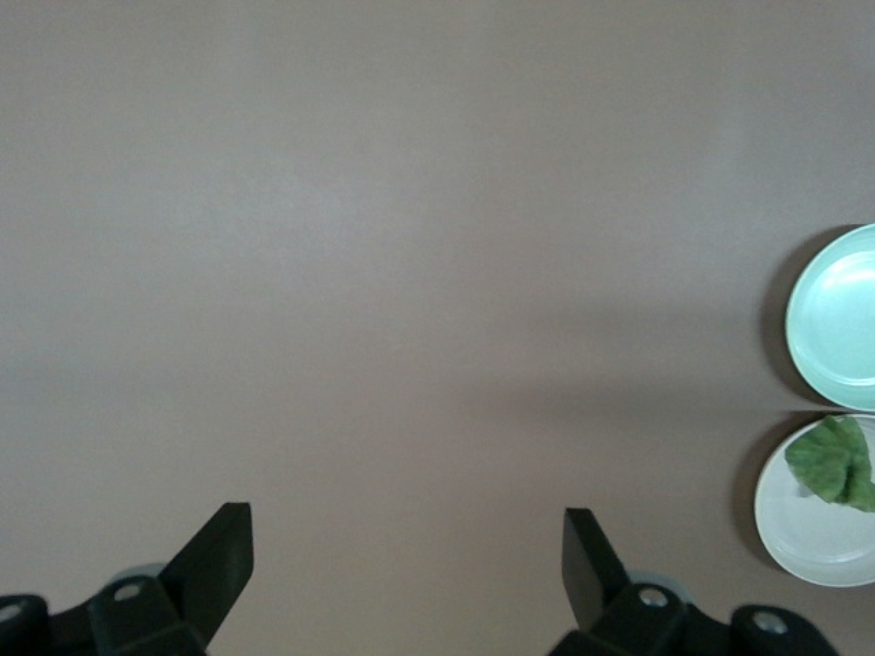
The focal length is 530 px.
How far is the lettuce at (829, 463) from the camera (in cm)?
57.9
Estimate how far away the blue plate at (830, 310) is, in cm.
55.4
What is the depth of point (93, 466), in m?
0.612
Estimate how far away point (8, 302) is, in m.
0.587
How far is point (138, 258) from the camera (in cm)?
57.7
